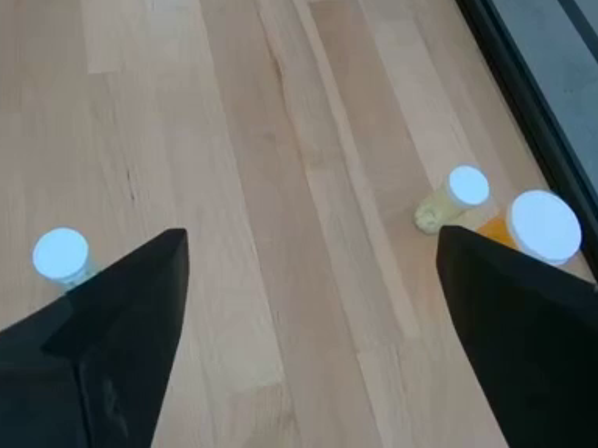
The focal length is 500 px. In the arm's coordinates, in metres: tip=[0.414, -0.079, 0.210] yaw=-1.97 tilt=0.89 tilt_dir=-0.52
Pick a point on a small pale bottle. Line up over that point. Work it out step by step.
Small pale bottle: pixel (63, 266)
Where the gripper would land: (241, 378)
Offset right in the picture ≈ -0.098 m
Offset up in the picture ≈ 0.042 m
Picture right, in the arm's axes = (cos(yaw), sin(yaw)) = (cos(-1.97), sin(-1.97)) = (-0.389, -0.921)
Picture up, in the arm's axes = (-sin(yaw), cos(yaw)) = (0.921, -0.389)
Move = offset right * picture right + offset up * picture up = -0.098 * (-0.389, -0.921) + 0.042 * (0.921, -0.389) = (0.077, 0.074) m
New position = tip + move = (0.414, -0.079) + (0.077, 0.074) = (0.491, -0.005) m
Distance to move = sqrt(0.077^2 + 0.074^2) = 0.107 m
Lined up to begin with (within 0.02 m)? 0.107 >= 0.02, so no
